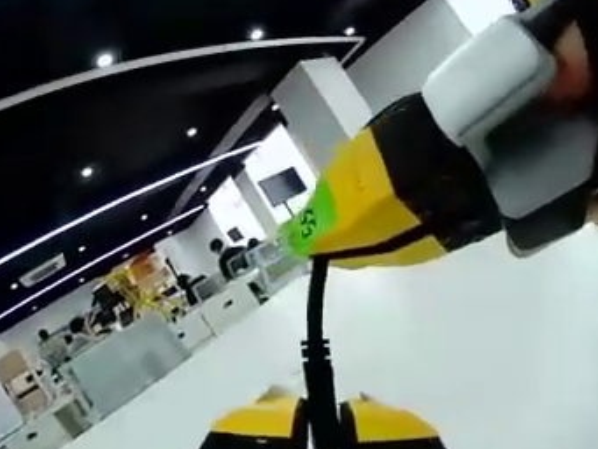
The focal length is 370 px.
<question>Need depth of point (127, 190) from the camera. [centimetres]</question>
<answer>~512.1 centimetres</answer>
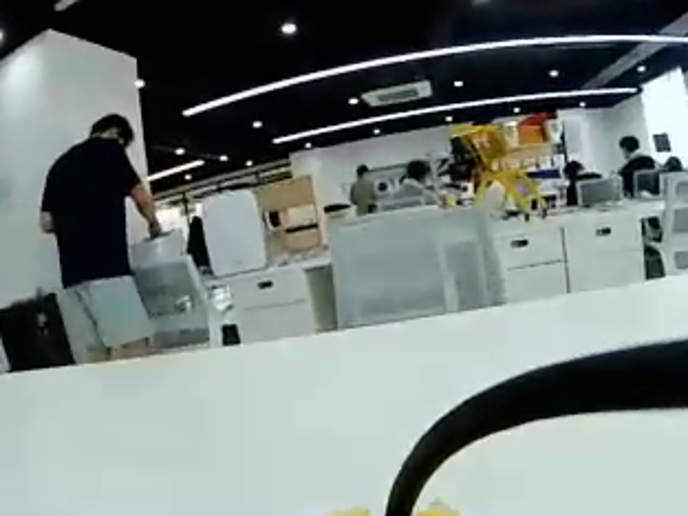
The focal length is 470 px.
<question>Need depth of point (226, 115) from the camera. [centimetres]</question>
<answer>~519.3 centimetres</answer>
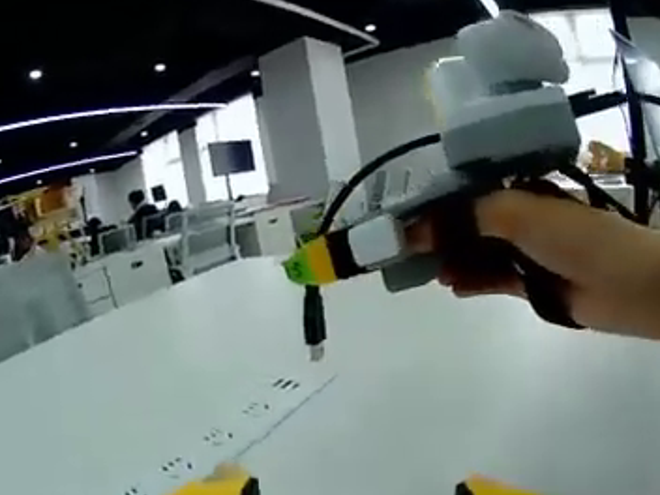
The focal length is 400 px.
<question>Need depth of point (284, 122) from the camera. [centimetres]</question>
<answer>~422.3 centimetres</answer>
